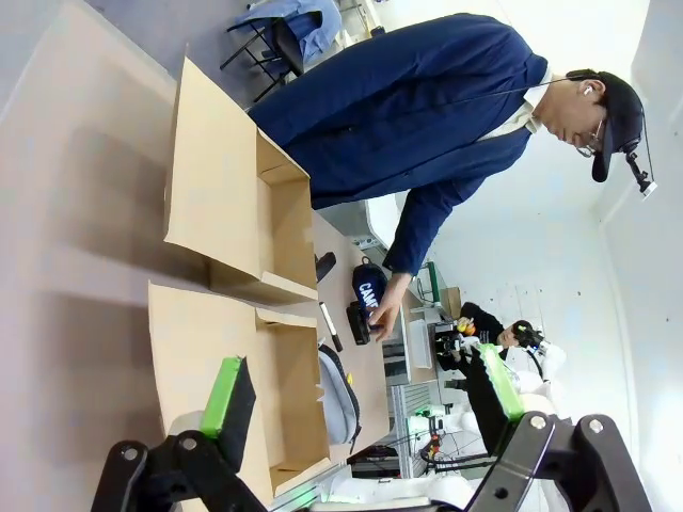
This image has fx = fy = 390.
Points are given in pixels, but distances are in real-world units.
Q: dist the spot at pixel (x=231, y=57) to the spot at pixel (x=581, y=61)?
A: 2431 millimetres
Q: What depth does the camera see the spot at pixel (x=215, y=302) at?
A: 382 millimetres
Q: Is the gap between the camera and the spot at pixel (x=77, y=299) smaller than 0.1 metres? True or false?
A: False
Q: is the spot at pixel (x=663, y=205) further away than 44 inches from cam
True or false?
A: True
